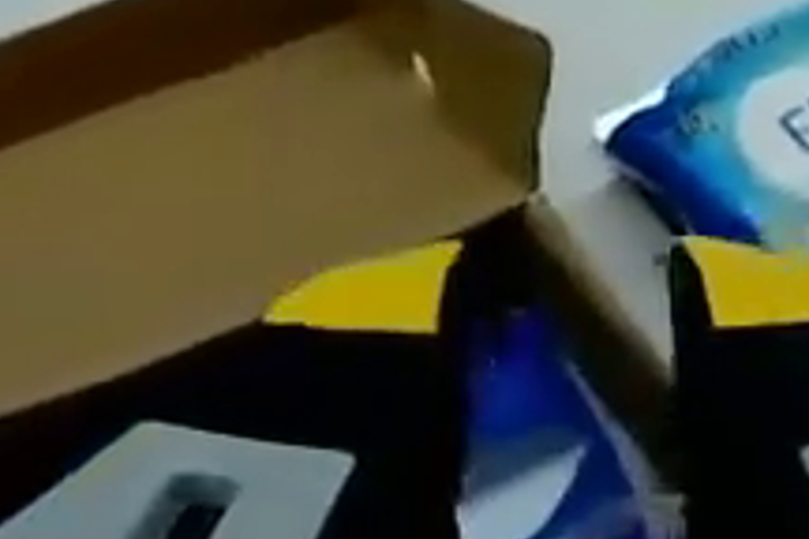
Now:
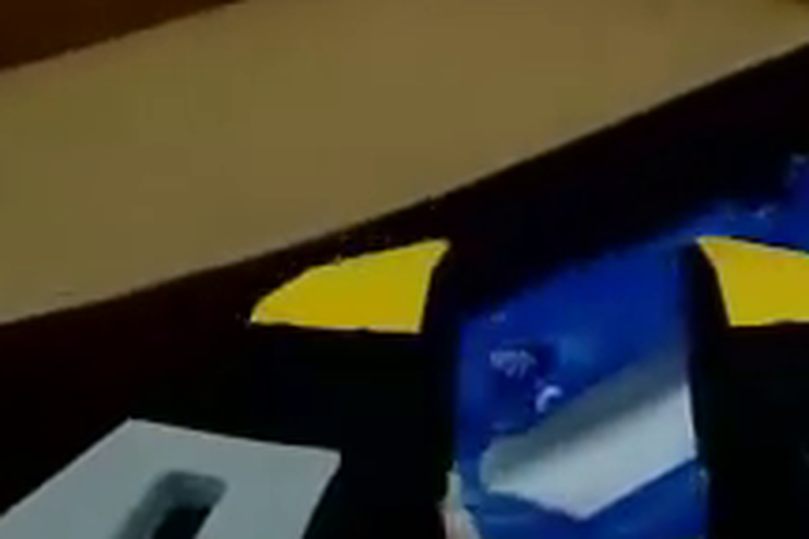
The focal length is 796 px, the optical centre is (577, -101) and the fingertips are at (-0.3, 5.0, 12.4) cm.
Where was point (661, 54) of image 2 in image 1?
[387, 206]
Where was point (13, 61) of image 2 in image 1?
out of view
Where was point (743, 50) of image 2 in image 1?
[449, 213]
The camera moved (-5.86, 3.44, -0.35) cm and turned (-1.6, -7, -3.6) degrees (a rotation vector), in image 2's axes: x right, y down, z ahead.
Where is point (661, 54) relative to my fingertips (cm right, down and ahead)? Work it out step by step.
In image 1: (387, 206)
Lens distortion: too large to triangulate
Estimated depth ≈ 19.2 cm
Right of the camera = (x - centre x) × depth / focal length = (661 - 577) × 19.2 / 796 = 2.0 cm
Down from the camera = (y - centre y) × depth / focal length = (54 - (-101)) × 19.2 / 796 = 3.7 cm
Offset = (right, down, depth) - fingertips = (2.0, 3.7, 19.2) - (-0.3, 5.0, 12.4) = (2.3, -1.3, 6.8) cm
Between the fingers? no
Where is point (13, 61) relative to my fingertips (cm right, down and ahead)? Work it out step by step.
In image 1: out of view, so can't triangulate
Estimated depth ≈ 23.8 cm
Right of the camera ≈ -21.1 cm
Down from the camera ≈ 6.1 cm
Offset = (right, down, depth) - fingertips = (-21.1, 6.1, 23.8) - (-0.3, 5.0, 12.4) = (-20.8, 1.1, 11.4) cm
Between the fingers? no
